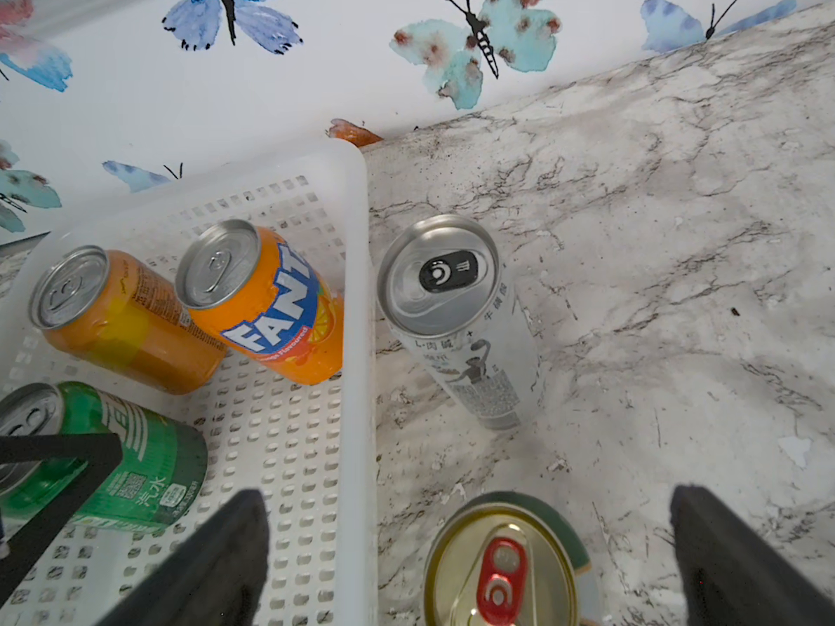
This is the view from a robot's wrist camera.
Operator: hand lined up w/ the slim silver-white can @ 459,315 to within 30 mm?
Robot: Yes.
Operator: Do we move right or left to line up with the gold-topped green can @ 502,584?
Robot: Right.
Operator: Measure how far the gold-topped green can @ 502,584 sits above or below the gripper's centerline in the wrist view. [mm]
Robot: 78 mm down.
Operator: How far forward along the gripper's axis does the slim silver-white can @ 459,315 sit relative to the gripper's fingertips, in mm?
Robot: 91 mm.
